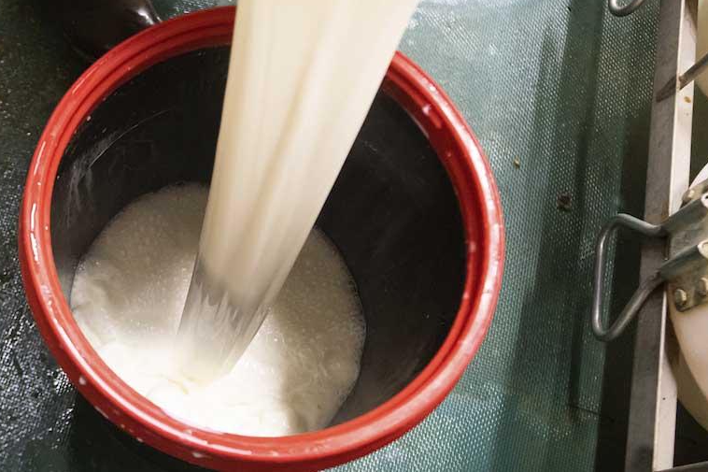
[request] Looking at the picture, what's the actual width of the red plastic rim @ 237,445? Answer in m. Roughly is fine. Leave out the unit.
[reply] 0.34
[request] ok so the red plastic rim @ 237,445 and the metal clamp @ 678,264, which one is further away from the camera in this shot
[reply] metal clamp
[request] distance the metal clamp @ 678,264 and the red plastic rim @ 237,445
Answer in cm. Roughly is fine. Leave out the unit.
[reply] 42
